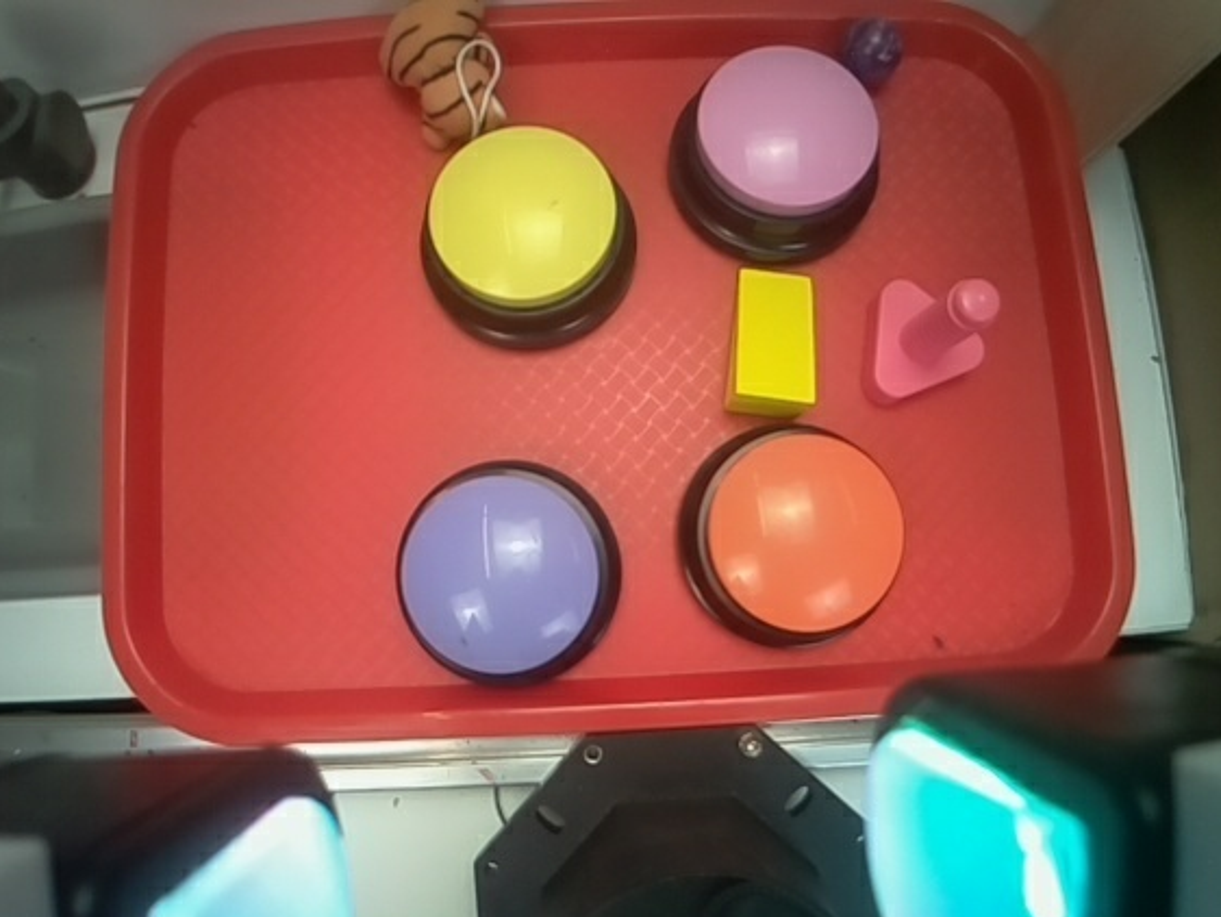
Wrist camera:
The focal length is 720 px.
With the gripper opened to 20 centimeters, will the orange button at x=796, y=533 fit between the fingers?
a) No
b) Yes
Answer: b
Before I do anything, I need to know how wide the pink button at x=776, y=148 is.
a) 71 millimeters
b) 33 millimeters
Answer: a
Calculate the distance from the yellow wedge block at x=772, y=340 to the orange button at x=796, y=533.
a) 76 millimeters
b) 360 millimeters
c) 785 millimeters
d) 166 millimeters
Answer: a
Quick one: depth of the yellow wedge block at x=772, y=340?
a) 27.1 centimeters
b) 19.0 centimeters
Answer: a
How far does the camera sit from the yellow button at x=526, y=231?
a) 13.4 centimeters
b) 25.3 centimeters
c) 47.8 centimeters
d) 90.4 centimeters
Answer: b
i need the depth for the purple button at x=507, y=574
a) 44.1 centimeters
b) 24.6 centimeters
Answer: b
